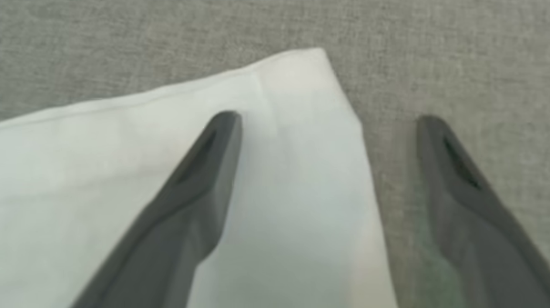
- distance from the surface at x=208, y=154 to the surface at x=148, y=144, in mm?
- 28 millimeters
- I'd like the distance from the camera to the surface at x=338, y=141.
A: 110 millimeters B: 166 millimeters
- A
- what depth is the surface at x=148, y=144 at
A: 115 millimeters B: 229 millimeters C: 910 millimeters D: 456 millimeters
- A
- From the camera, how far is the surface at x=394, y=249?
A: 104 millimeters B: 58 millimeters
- A
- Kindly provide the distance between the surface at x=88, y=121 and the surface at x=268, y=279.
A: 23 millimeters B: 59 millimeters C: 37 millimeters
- B
